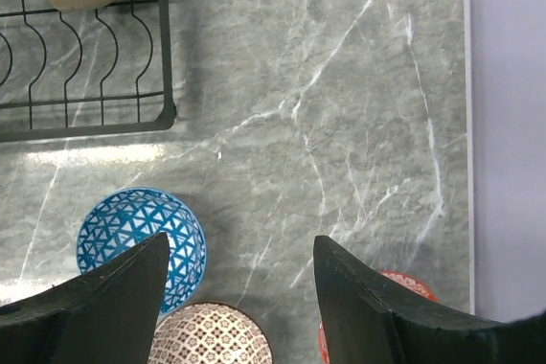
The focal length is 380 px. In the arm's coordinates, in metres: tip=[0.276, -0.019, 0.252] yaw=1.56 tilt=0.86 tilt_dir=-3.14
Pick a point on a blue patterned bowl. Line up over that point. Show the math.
Blue patterned bowl: pixel (135, 213)
Where the gripper would land: (253, 211)
Gap right in the image ≈ -0.116 m
Gap up in the image ≈ 0.000 m
Image right, in the arm's axes = (cos(yaw), sin(yaw)) = (cos(1.56), sin(1.56)) = (0.011, 1.000)
Image up, in the arm's axes = (-sin(yaw), cos(yaw)) = (-1.000, 0.011)
Move = gap right × image right + gap up × image up = -0.116 × (0.011, 1.000) + 0.000 × (-1.000, 0.011) = (-0.001, -0.116) m
Target = tip + move = (0.276, -0.019) + (-0.001, -0.116) = (0.275, -0.135) m
Length of the move = √((-0.001)² + (-0.116)²) = 0.116 m
Lined up already (within 0.02 m)? 0.116 ≥ 0.02, so no
